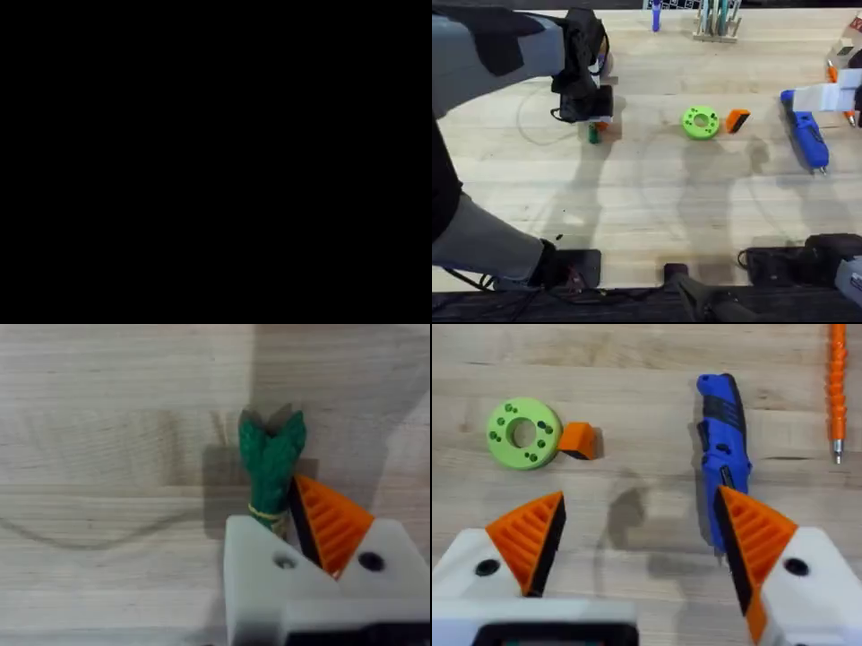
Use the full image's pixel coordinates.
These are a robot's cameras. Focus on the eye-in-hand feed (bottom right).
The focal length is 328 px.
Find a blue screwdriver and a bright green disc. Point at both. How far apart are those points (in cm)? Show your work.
Blue screwdriver: pixel (725, 431), depth ~ 36.6 cm
Bright green disc: pixel (524, 432), depth ~ 41.5 cm
Difference in the image plane ~ 24.0 cm
Depth difference = 41.5 - 36.6 = 4.9 cm
Straight-line distance = sqrt(difference in the image plane**2 + depth difference**2) = sqrt(24.0**2 + 4.9**2) = 24.5 cm
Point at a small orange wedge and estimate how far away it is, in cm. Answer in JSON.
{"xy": [579, 440], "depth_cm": 33.2}
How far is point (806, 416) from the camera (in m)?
0.40
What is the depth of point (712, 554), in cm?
39.7
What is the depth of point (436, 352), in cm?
42.9
